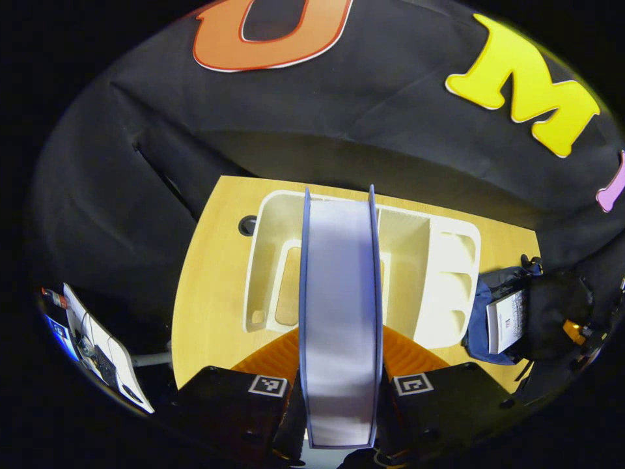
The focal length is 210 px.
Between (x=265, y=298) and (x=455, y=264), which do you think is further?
(x=265, y=298)

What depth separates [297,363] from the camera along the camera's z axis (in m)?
0.09

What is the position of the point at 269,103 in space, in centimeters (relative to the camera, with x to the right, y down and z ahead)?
(-9.0, -27.2, 30.3)

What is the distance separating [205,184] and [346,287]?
0.65 m

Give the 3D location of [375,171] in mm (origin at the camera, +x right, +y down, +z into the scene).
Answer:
(139, -163, 430)

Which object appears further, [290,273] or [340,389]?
[290,273]

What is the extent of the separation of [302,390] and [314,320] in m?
0.05

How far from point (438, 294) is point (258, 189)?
483 millimetres

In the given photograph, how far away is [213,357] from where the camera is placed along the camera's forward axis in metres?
0.34

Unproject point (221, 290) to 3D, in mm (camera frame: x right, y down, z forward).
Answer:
(-202, 133, 402)

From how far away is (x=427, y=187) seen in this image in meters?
0.43

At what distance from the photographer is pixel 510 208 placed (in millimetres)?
376

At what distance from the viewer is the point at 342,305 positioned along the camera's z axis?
0.348ft

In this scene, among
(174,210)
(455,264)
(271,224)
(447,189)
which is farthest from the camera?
(174,210)

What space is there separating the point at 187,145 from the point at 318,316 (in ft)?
1.87

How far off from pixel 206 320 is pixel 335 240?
1.348 feet

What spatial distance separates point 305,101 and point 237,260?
38.2cm

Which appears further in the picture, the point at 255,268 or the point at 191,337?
the point at 191,337

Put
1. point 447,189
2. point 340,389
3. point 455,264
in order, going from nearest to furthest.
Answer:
point 340,389
point 455,264
point 447,189

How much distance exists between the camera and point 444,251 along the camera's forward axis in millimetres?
258

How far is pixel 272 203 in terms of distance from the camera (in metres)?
0.30

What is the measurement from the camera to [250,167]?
1.654 ft

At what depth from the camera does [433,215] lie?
0.845 feet
